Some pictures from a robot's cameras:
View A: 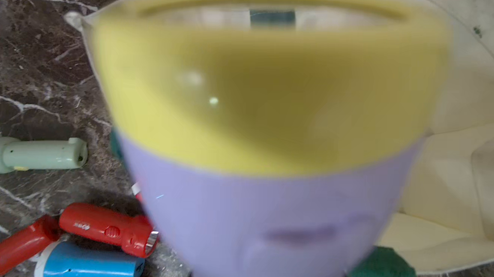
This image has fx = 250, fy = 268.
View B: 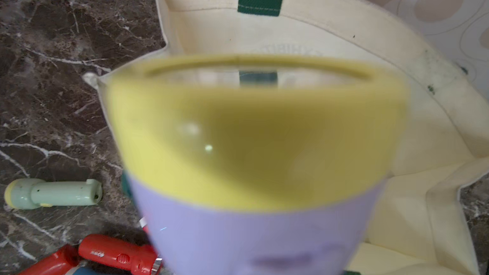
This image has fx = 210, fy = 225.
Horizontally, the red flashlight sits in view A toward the left.
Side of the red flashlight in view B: left.
